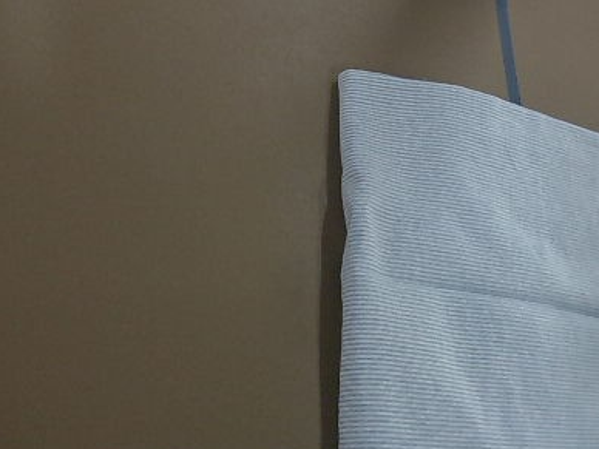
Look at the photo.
Estimate the depth separation of point <224, 196> relative to point <57, 323>. Roughly is fine.
I'd say 2 inches.

Say the depth of point <576, 249>. Roughly is fine.
About 18 inches from the camera.

For this image, determine the depth of point <243, 145>. Roughly is fine.
Maybe 16 inches.

Is point <169, 259> less than 10 inches from the camera?
no

Tell me how far into the scene point <426, 434> sits, measured from the camera. Roughly is fine.
About 15 inches.

depth of point <230, 195>
Roughly is fine.
Approximately 15 inches.

